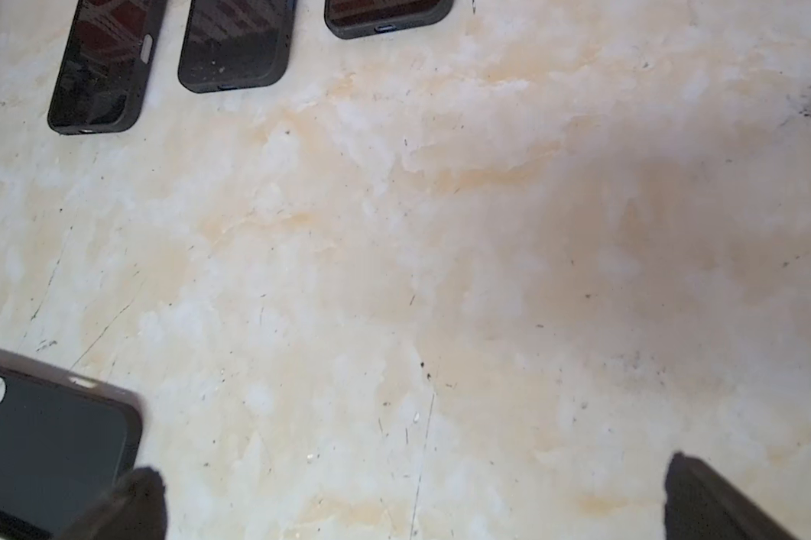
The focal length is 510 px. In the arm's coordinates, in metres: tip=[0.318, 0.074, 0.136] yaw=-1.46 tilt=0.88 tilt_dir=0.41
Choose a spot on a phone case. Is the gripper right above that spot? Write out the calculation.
Phone case: pixel (29, 456)
Going straight down, the gripper lands at: (513, 462)
Offset right in the image ≈ -0.268 m
Offset up in the image ≈ -0.001 m
Image right, in the arm's axes = (cos(yaw), sin(yaw)) = (cos(-1.46), sin(-1.46)) = (0.111, -0.994)
Image up, in the arm's axes = (-sin(yaw), cos(yaw)) = (0.994, 0.111)
Move = offset right * image right + offset up * image up = -0.268 * (0.111, -0.994) + (-0.001) * (0.994, 0.111) = (-0.031, 0.266) m
Target = tip + move = (0.318, 0.074) + (-0.031, 0.266) = (0.287, 0.340) m
Distance to move = sqrt((-0.031)^2 + 0.266^2) = 0.268 m
Lined up (within 0.02 m)? 0.268 >= 0.02, so no
